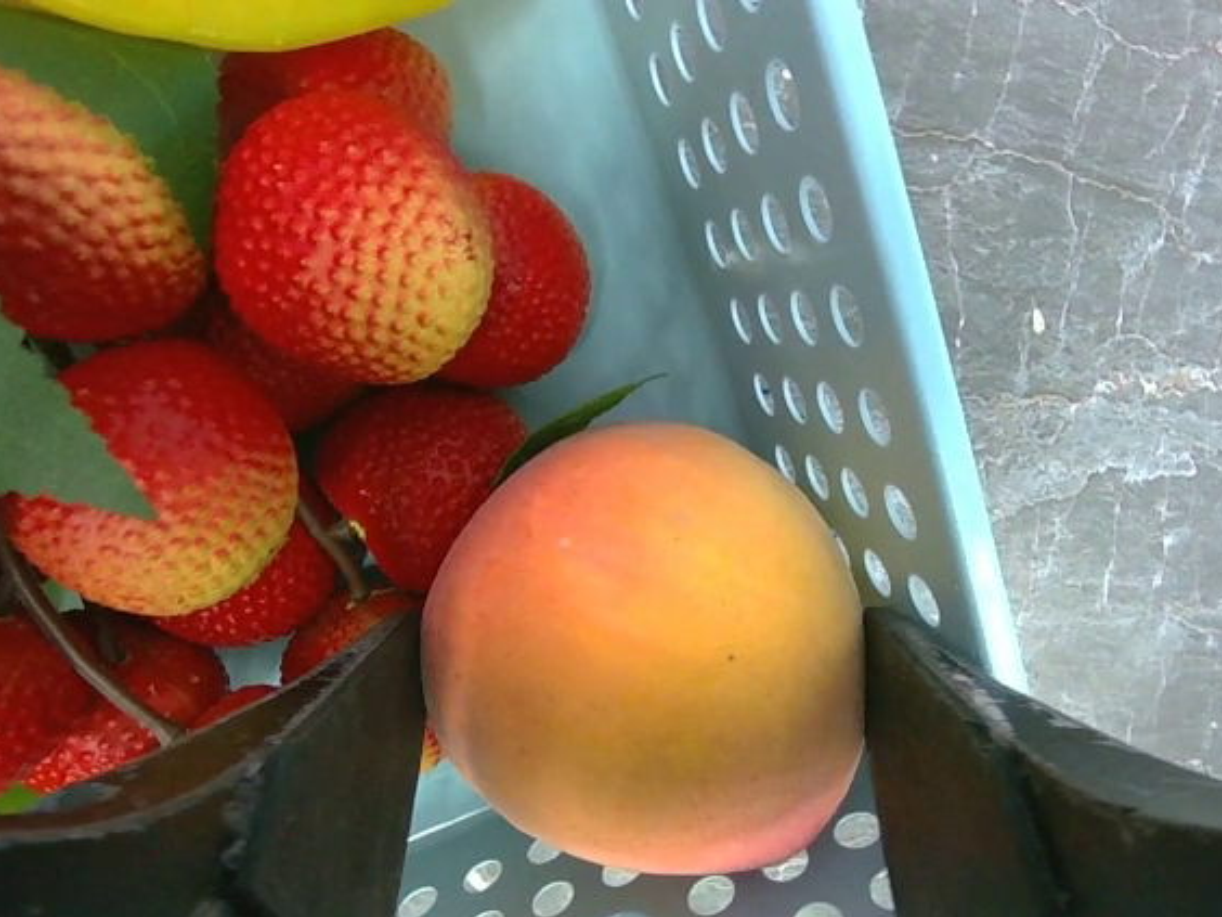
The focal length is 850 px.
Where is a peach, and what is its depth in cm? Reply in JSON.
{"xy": [642, 616], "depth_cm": 11.5}
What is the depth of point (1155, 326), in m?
0.20
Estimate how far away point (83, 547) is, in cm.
10.6
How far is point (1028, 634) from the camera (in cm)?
21.3
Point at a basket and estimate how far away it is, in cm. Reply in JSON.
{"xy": [711, 139], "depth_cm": 13.6}
